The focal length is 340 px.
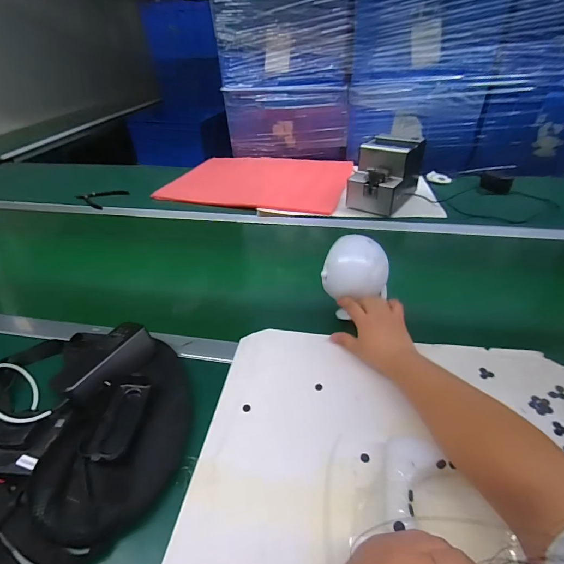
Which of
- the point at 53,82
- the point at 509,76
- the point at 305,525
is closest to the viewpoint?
the point at 305,525

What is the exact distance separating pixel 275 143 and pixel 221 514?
3.778ft

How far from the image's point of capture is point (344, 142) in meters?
1.20

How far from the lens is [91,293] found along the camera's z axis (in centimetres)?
112.6

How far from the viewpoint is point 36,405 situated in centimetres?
42.2

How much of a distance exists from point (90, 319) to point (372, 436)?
3.533 ft

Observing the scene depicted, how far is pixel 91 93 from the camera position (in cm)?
229.1

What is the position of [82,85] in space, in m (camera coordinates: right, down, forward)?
(-1.294, -1.264, 2.248)

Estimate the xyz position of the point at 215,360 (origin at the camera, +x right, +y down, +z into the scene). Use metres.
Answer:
(-0.101, 0.120, 0.500)

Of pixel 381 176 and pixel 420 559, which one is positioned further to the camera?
pixel 381 176

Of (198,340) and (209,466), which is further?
(198,340)

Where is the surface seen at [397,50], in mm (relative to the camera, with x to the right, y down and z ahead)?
(341, -681, 1026)

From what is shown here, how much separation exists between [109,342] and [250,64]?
1001 millimetres

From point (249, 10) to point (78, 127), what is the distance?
69.54 inches

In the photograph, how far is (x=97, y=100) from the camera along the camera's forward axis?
7.628 feet

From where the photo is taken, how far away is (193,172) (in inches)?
45.25

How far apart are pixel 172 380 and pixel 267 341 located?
0.15 meters

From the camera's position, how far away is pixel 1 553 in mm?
318

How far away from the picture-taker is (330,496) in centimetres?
35.1

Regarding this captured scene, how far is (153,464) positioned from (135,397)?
0.10m

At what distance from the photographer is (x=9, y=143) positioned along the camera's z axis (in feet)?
5.92

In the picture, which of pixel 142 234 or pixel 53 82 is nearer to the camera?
pixel 142 234

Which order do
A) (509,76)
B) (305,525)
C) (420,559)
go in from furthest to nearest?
(509,76), (305,525), (420,559)
